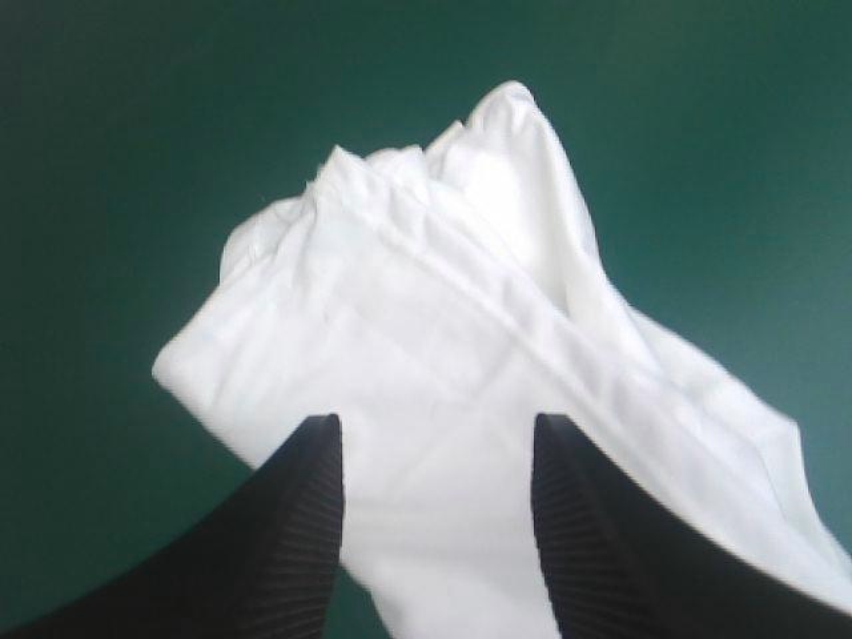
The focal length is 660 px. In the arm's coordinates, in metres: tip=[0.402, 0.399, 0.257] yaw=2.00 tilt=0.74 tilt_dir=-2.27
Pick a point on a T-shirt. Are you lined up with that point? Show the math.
T-shirt: pixel (453, 360)
Spot straight below the gripper: (569, 481)
Error right in the picture ~ -0.049 m
Error up in the picture ~ 0.051 m
Picture right, in the arm's axes = (cos(yaw), sin(yaw)) = (cos(2.00), sin(2.00)) = (-0.416, 0.909)
Picture up, in the arm's axes = (-sin(yaw), cos(yaw)) = (-0.909, -0.416)
Move = error right * picture right + error up * picture up = -0.049 * (-0.416, 0.909) + 0.051 * (-0.909, -0.416) = (-0.026, -0.066) m
New position = tip + move = (0.402, 0.399) + (-0.026, -0.066) = (0.376, 0.333) m
Distance to move = sqrt((-0.026)**2 + (-0.066)**2) = 0.071 m
Lined up (within 0.02 m)? 0.071 >= 0.02, so no
